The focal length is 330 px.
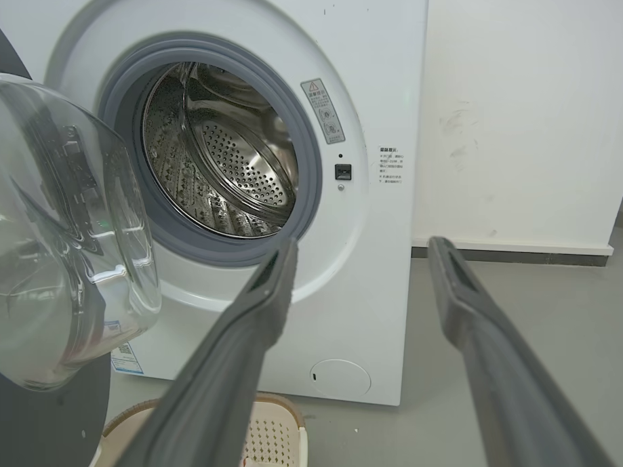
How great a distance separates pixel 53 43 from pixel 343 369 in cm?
64.4

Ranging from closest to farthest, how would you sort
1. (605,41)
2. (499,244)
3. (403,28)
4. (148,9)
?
(403,28)
(148,9)
(605,41)
(499,244)

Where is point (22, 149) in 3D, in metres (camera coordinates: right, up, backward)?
(-0.212, 0.062, -0.267)

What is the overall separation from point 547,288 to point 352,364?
69.6cm

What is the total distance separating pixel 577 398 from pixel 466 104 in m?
0.737

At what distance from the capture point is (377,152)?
0.411m

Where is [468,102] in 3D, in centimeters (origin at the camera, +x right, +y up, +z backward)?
(42.1, 35.7, -85.8)

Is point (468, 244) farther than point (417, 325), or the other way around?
point (468, 244)

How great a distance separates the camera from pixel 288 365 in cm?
63.6

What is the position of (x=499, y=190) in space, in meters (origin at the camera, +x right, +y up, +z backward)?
(0.560, 0.129, -0.940)

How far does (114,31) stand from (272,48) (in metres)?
0.211

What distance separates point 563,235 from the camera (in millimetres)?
953

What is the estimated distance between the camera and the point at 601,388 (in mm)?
619

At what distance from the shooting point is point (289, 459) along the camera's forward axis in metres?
0.543

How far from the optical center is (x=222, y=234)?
62.7cm

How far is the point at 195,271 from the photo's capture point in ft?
1.969

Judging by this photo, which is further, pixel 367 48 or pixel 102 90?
pixel 102 90

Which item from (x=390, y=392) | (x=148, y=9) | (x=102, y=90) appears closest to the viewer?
(x=148, y=9)

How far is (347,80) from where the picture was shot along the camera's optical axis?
1.260ft

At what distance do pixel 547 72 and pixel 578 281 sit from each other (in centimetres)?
61.2

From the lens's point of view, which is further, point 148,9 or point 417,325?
point 417,325

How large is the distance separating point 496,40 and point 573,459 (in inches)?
38.95

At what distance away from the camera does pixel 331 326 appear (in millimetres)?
565
